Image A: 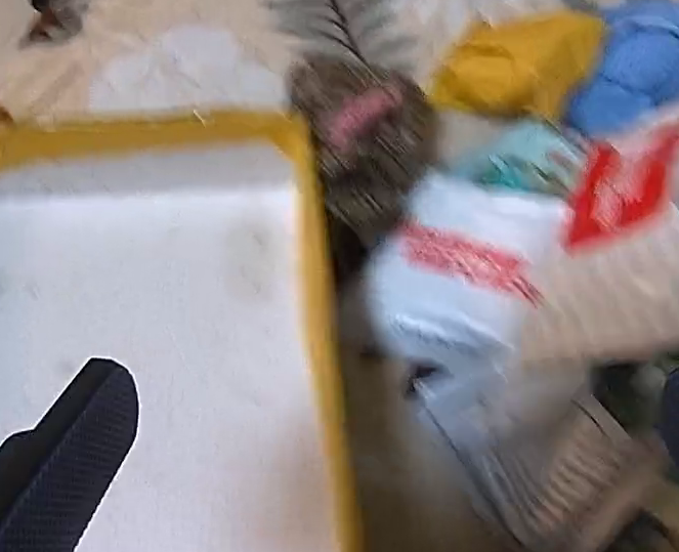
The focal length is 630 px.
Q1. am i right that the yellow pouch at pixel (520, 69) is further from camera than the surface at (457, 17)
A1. No

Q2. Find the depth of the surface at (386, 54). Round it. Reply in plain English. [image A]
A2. The distance between the lens and the surface at (386, 54) is 30 cm.

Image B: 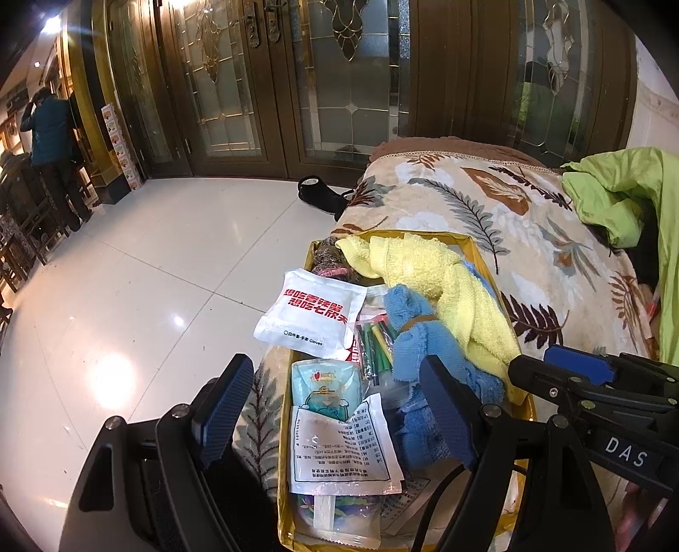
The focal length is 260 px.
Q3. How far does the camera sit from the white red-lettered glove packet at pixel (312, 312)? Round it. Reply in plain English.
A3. The depth of the white red-lettered glove packet at pixel (312, 312) is 21 cm.

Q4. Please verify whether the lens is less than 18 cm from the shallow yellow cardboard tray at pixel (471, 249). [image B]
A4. No

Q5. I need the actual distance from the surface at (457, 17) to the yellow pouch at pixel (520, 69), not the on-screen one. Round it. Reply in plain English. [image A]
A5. The distance separating the surface at (457, 17) and the yellow pouch at pixel (520, 69) is roughly 9 cm.

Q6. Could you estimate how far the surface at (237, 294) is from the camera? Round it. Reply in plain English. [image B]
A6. The surface at (237, 294) sits 84 cm from the camera.

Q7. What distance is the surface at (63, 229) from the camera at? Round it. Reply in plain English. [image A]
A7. The z-distance from the camera to the surface at (63, 229) is 25 cm.

